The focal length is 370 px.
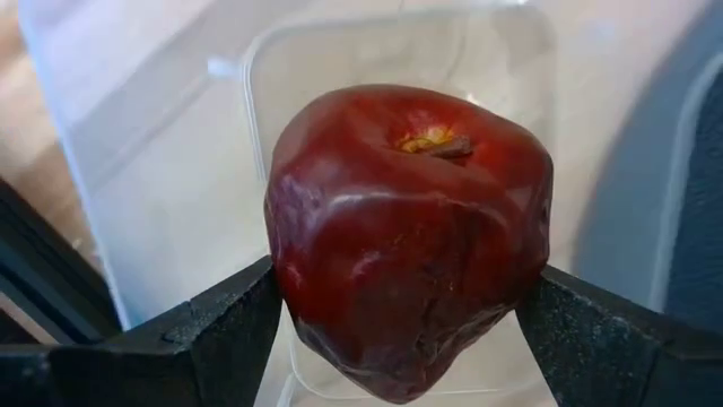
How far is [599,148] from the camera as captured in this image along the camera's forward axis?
0.491ft

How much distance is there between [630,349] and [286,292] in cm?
7.1

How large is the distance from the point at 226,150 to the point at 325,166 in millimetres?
91

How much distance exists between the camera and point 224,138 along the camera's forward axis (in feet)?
0.500

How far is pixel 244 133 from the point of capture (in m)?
0.152

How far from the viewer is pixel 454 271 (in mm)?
78

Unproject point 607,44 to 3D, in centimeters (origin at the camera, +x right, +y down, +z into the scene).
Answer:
(9.3, -6.2, 13.9)

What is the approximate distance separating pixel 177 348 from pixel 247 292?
0.023 meters

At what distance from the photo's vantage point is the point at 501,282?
0.082 m

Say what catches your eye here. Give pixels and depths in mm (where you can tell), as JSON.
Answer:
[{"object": "apple", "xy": [409, 231], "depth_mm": 74}, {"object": "clear tub", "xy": [170, 170]}]

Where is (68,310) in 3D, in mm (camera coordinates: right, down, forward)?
(-126, 44, 154)

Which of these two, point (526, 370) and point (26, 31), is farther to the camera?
point (526, 370)

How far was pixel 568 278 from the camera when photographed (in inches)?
3.40

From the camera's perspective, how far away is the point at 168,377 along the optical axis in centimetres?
5.3

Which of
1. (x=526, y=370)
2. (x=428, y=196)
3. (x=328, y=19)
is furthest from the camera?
(x=526, y=370)

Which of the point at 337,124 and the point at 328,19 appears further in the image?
the point at 328,19

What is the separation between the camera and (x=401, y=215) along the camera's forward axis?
0.073 meters

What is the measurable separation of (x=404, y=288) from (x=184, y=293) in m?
0.137
